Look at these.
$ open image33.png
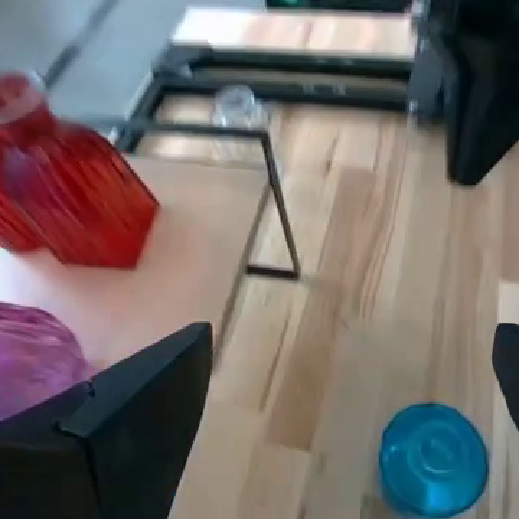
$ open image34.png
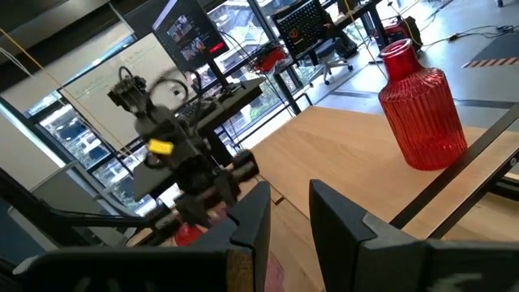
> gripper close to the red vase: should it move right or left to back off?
left
